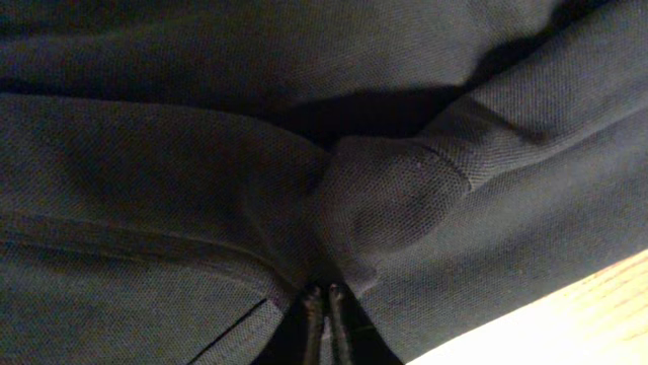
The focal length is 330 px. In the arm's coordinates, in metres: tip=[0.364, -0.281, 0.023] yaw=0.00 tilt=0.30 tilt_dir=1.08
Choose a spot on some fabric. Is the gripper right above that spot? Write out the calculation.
Fabric: at (259, 147)
Where the gripper would land: (320, 288)
Gap right in the image ~ -0.017 m
Gap up in the image ~ 0.042 m
Image right, in the arm's axes = (cos(yaw), sin(yaw)) = (cos(0.00), sin(0.00)) = (1.000, 0.000)
Image up, in the arm's axes = (-sin(yaw), cos(yaw)) = (0.000, 1.000)
Move = gap right * image right + gap up * image up = -0.017 * (1.000, 0.000) + 0.042 * (0.000, 1.000) = (-0.017, 0.042) m
New position = tip + move = (0.364, -0.281) + (-0.017, 0.042) = (0.347, -0.239) m
Length of the move = sqrt((-0.017)**2 + 0.042**2) = 0.045 m
Lined up (within 0.02 m)? 0.045 >= 0.02, so no
